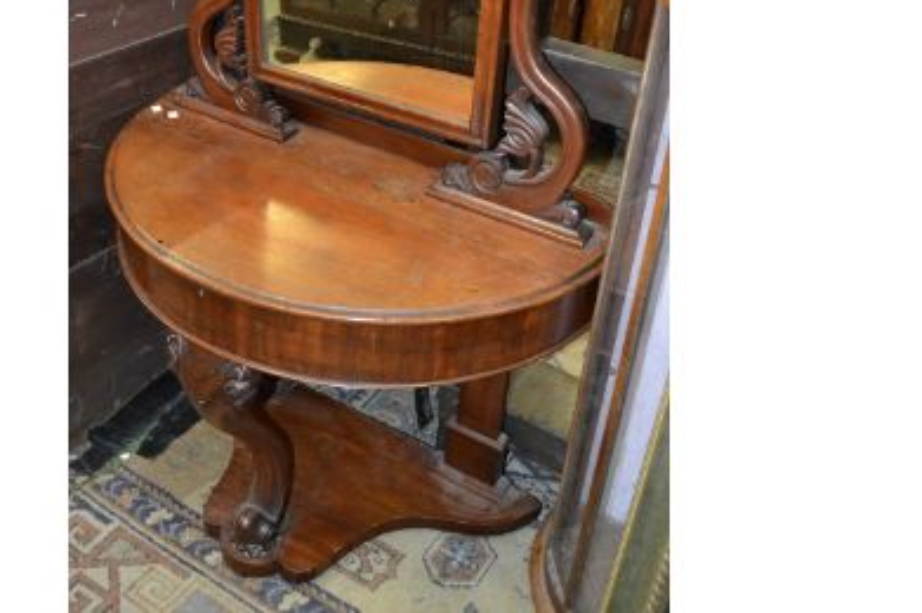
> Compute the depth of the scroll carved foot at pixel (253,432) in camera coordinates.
7.8 feet
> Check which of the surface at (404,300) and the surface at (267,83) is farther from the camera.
the surface at (267,83)
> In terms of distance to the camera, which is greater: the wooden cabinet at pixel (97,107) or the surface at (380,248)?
the wooden cabinet at pixel (97,107)
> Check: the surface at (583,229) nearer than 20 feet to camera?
yes
